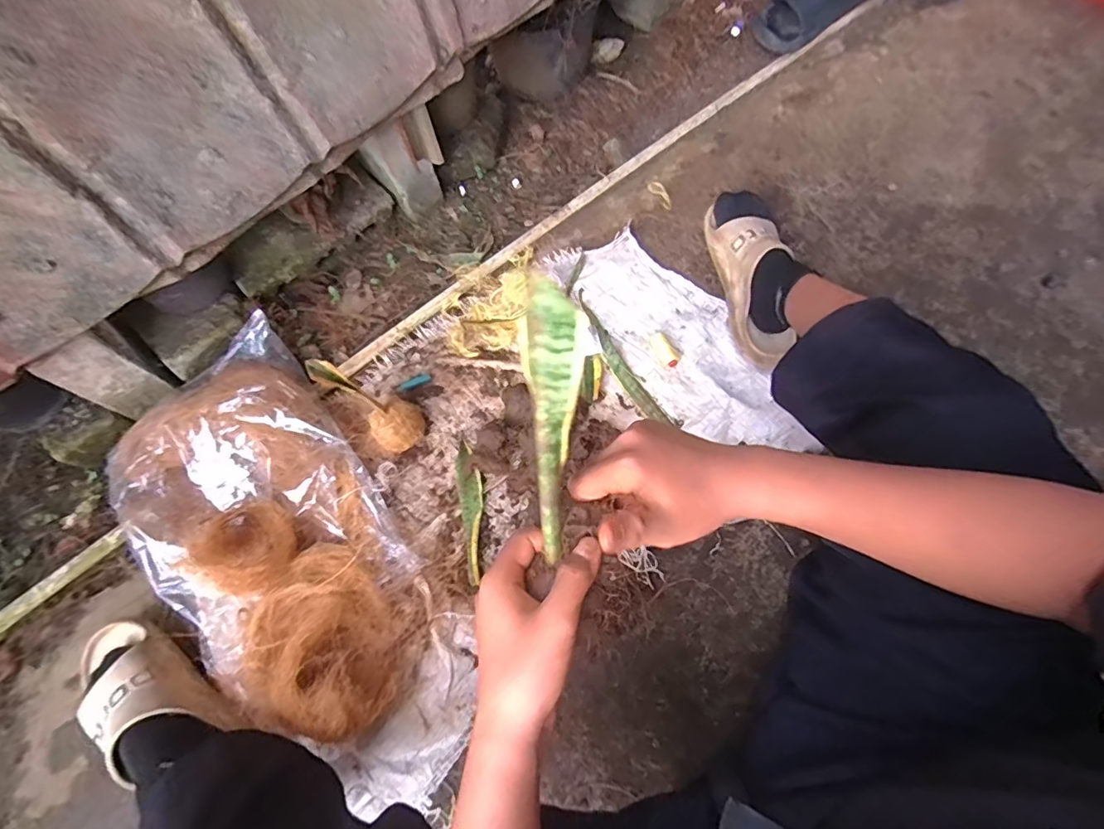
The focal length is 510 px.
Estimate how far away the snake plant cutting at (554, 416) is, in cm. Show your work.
Endpoints: (576, 303), (544, 555)
Real size ≈ 15.0 cm
Size in the image = sqrt((576 - 544)^2 + (555 - 303)^2) = 254 px
Distance from the camera = focal length * real size / size in the image = 510 * 15.0 / 254 = 30.1 cm
